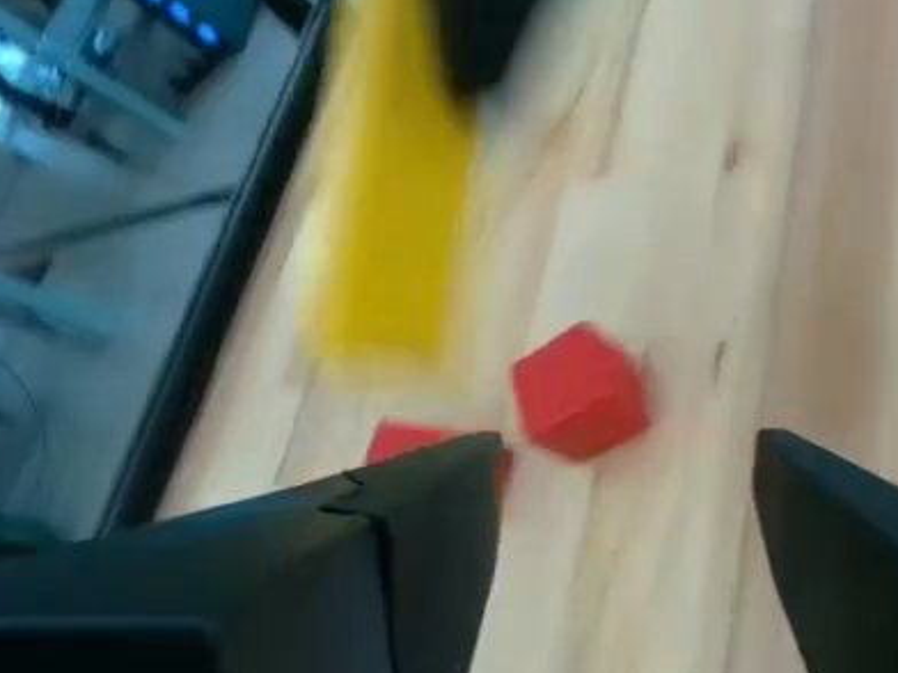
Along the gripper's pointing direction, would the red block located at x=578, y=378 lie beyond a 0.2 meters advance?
no
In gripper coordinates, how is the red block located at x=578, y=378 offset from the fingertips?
0.004 meters to the left, 0.033 meters down, 0.110 meters forward
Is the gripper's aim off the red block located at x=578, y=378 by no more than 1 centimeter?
no
